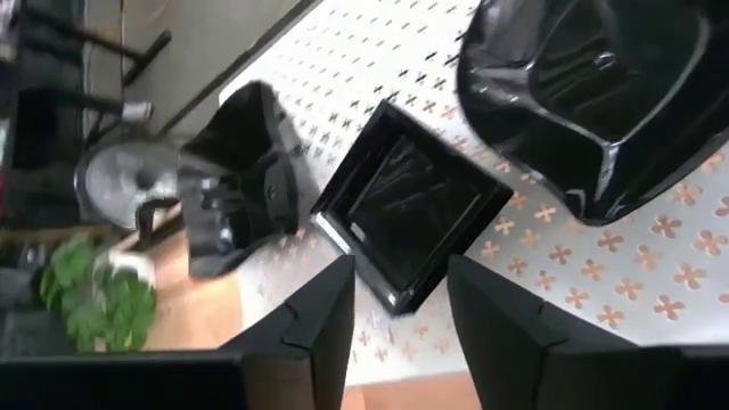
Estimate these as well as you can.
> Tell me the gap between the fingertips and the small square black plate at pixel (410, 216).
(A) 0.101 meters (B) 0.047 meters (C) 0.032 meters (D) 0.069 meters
B
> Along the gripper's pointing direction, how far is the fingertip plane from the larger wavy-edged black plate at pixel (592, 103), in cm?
1.7 centimeters
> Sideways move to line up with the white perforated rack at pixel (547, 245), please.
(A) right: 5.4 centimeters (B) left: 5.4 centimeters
A
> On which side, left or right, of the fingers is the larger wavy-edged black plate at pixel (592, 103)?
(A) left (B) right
B
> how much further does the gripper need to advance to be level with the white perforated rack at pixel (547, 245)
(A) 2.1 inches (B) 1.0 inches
B
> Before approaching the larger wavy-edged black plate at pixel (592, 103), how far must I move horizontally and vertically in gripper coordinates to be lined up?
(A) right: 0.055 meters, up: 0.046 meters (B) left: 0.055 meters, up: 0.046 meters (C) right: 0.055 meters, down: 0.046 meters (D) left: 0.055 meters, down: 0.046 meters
A
